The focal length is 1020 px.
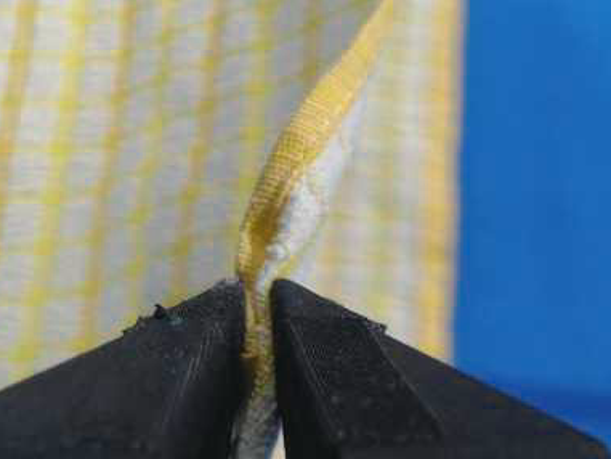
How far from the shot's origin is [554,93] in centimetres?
30.8

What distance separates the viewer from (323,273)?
0.257m

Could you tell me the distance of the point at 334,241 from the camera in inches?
10.33

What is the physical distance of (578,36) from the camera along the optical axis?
0.321 metres

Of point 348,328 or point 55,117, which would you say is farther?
point 55,117

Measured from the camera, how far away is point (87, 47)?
0.268 meters

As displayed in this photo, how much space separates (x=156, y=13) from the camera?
0.277 meters

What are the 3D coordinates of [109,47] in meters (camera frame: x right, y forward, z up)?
(-0.052, 0.270, 0.048)

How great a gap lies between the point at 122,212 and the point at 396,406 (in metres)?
0.165

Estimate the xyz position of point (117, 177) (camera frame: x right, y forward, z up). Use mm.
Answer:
(-46, 251, 13)

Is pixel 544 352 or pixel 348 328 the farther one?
pixel 544 352

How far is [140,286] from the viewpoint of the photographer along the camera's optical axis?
237 mm

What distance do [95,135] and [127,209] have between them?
0.91 inches

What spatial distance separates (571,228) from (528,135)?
0.030 m

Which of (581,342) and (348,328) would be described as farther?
(581,342)

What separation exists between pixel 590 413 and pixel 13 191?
0.511 ft

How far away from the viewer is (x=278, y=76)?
0.901 ft

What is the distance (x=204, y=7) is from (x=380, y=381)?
20.0 centimetres

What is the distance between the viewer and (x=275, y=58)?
277 mm

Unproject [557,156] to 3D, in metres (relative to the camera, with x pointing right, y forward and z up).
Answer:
(0.072, 0.298, 0.021)

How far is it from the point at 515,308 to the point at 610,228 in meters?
0.042
